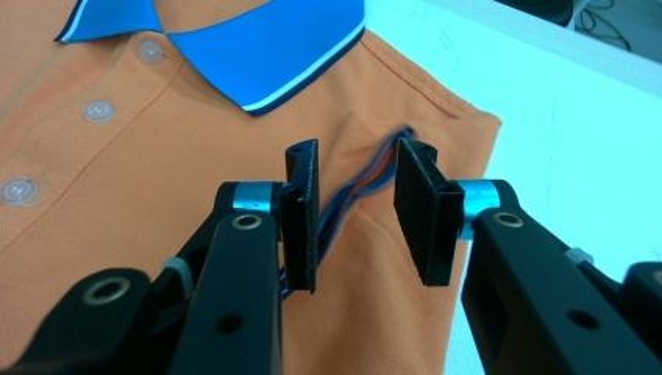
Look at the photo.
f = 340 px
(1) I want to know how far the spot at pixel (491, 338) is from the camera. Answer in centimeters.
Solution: About 7.0 cm.
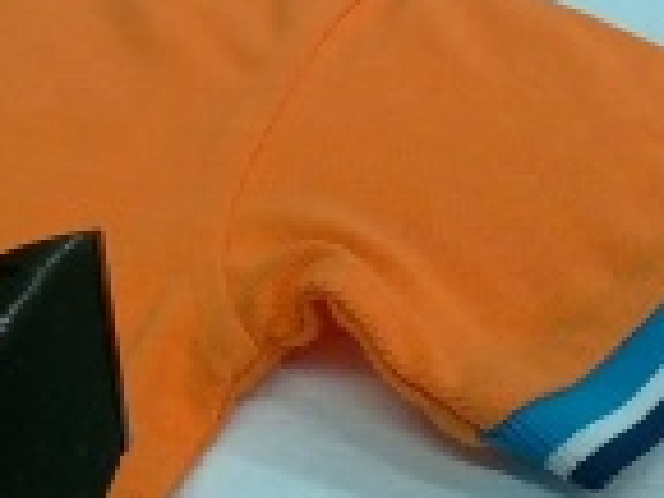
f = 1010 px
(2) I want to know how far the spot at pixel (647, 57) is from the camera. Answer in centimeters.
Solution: About 26.4 cm.
